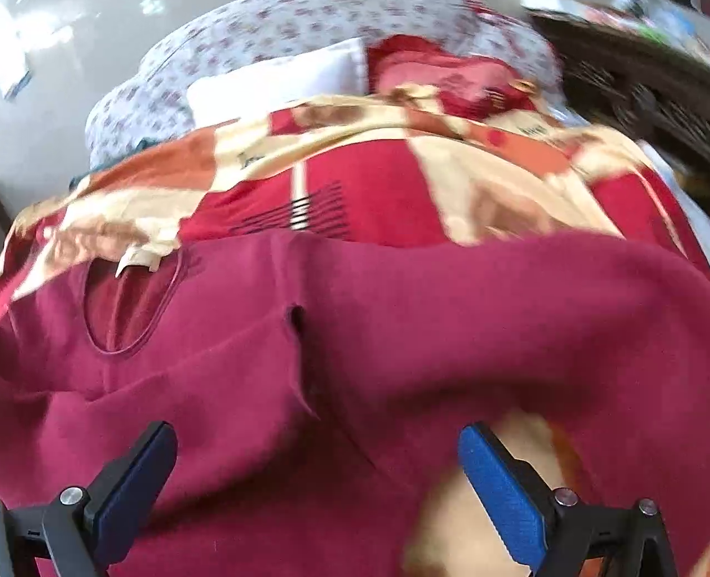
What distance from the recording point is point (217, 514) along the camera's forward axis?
12.7 cm

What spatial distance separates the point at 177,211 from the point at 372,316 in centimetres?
30.3

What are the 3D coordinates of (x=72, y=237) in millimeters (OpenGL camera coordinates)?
(-339, 74, -308)

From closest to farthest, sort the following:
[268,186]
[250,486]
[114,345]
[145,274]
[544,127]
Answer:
[250,486]
[114,345]
[145,274]
[268,186]
[544,127]

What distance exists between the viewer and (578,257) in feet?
0.416

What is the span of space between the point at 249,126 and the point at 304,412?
0.405 m

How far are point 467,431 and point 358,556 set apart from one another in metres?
0.074

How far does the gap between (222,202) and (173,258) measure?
0.141 m

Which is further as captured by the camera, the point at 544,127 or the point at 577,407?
the point at 544,127

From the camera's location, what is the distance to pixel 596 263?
0.121 metres

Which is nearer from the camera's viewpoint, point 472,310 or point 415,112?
point 472,310

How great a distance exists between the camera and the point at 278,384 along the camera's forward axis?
14.9cm

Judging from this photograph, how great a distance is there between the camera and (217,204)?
1.195ft

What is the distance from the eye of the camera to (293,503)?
0.420ft

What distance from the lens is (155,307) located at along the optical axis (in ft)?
0.705

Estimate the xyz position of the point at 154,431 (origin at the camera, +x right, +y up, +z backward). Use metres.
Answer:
(-0.061, -0.043, -0.085)

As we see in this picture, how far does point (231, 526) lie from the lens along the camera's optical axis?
0.407 ft

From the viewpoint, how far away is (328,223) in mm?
279

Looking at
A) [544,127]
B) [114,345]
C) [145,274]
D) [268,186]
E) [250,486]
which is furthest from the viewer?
[544,127]

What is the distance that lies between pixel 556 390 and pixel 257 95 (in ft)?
2.385

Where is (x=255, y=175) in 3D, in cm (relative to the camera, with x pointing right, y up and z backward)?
(-11.5, 13.8, -38.1)

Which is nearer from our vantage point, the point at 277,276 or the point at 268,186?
the point at 277,276

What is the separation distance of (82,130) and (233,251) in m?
1.280
